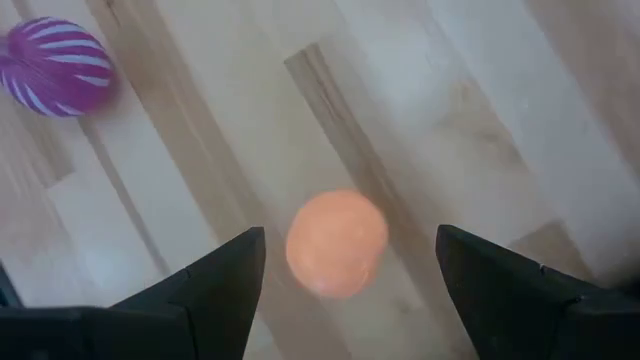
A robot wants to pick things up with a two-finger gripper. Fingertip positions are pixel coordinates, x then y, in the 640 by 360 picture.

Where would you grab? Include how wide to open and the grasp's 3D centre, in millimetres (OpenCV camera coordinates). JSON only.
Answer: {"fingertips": [[280, 211], [396, 258]], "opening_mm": 67, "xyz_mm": [9, 29, 177]}

